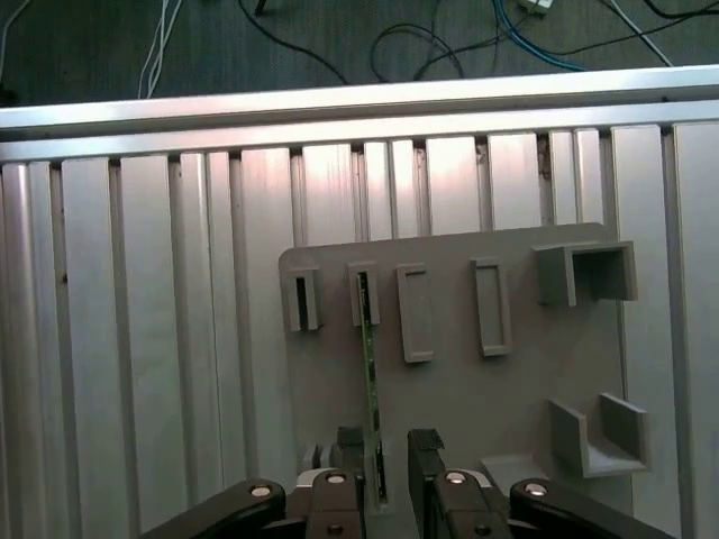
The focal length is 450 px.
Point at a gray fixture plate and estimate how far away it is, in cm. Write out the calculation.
Pixel: (485, 403)
Edge pixels: (293, 397), (622, 369)
Size in pixels = sqrt((622 - 293)**2 + (397 - 369)**2) = 330 px
Actual size ~ 20.6 cm
Depth = focal length * actual size / size in pixels = 450 * 20.6 / 330 = 28.1 cm
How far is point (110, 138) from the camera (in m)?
0.29
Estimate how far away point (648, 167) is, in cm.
28.1
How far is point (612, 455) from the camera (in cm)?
24.8
